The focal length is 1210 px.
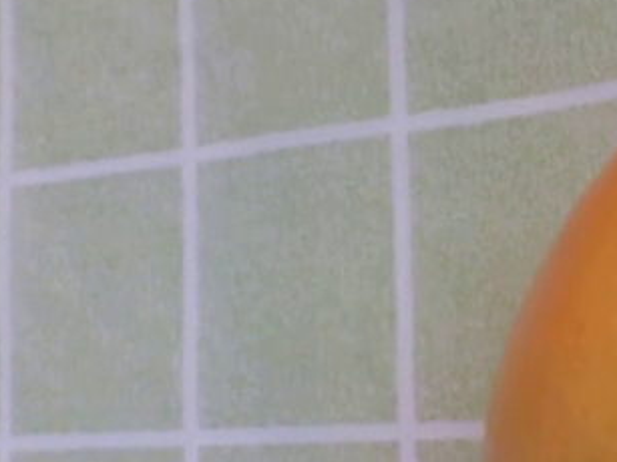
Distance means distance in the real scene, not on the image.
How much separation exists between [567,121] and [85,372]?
10.4cm

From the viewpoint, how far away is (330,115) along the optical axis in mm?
215

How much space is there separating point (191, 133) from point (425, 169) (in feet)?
0.161

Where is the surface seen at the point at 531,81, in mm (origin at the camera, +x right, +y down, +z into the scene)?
(36, -24, 197)

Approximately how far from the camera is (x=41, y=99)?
25.0 centimetres

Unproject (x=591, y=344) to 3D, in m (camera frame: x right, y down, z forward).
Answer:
(0.027, 0.011, 0.113)

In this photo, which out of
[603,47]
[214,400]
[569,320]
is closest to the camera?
[569,320]

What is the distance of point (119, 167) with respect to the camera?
0.238m

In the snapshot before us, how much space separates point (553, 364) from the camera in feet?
0.389

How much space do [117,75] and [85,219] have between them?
29mm

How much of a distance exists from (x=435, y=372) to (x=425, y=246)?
0.021 m

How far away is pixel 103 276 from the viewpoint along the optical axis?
0.236 meters

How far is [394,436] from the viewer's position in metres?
0.200

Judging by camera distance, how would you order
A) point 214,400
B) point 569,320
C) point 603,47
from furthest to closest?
point 214,400 > point 603,47 > point 569,320

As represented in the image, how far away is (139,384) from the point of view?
22.8cm

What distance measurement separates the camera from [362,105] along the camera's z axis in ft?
0.696

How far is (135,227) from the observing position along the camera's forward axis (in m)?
0.234

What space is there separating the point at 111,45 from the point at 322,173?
5.6cm

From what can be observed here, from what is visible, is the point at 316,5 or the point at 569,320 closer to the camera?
the point at 569,320

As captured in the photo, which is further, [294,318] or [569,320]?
[294,318]

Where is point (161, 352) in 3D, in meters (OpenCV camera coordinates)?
(-0.027, 0.023, 0.226)

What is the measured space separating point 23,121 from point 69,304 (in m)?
0.040

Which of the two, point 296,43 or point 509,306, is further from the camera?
point 296,43
